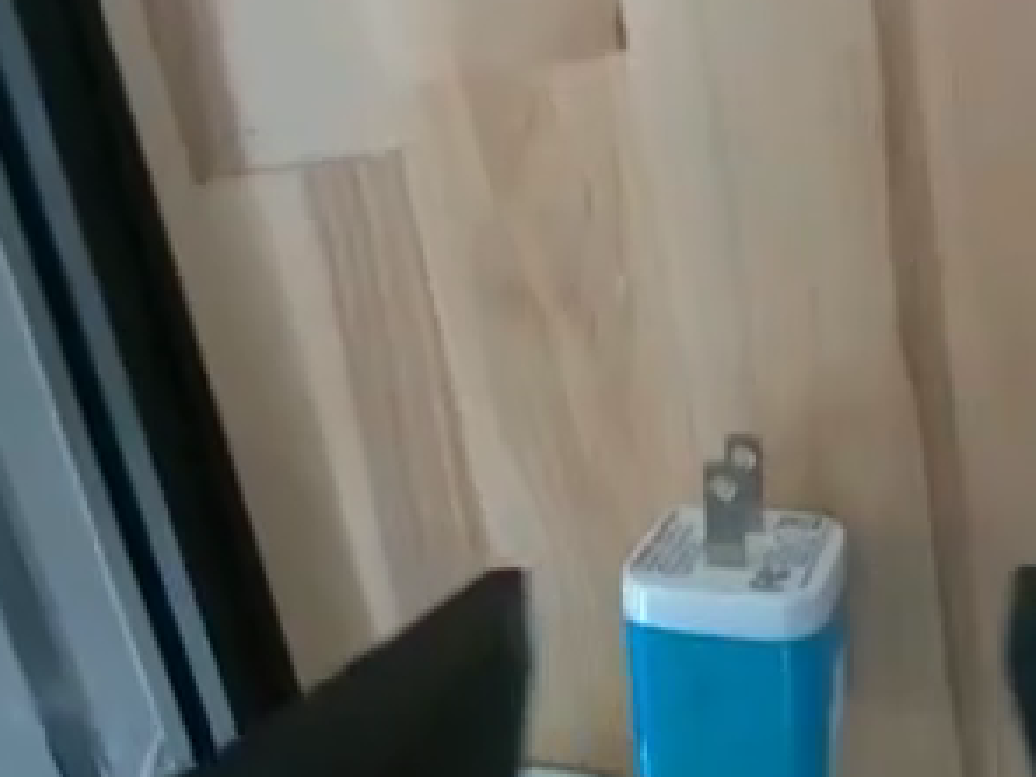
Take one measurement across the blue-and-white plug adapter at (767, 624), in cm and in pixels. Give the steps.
True size ≈ 3.3 cm
Edge pixels: (628, 624), (845, 624)
Size in the image = 845 − 628 = 217 px
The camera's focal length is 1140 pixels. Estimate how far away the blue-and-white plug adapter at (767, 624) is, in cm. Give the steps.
Depth = focal length × true size / size in the image = 1140 × 3.3 / 217 = 17.3 cm
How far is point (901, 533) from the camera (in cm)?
18.9
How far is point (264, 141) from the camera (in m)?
0.20
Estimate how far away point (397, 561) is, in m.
0.22
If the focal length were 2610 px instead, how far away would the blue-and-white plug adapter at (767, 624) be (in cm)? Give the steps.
Depth = focal length × true size / size in the image = 2610 × 3.3 / 217 = 39.7 cm
